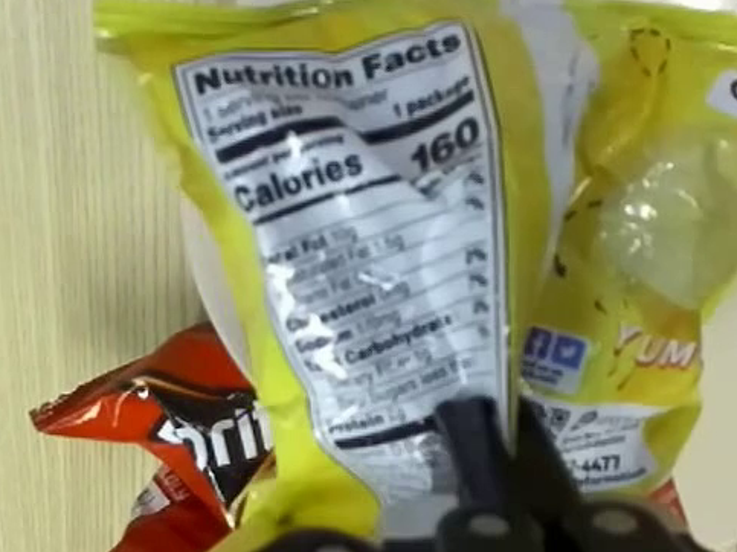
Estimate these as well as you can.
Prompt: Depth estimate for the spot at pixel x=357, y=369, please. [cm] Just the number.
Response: 16.0

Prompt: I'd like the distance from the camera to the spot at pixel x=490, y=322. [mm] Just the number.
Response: 157

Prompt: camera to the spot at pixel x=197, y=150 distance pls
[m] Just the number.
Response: 0.157

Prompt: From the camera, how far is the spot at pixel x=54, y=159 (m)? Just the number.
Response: 0.375

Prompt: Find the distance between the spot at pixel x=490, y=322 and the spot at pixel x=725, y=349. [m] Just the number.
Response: 0.227

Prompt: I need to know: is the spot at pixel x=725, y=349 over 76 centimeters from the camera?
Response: no

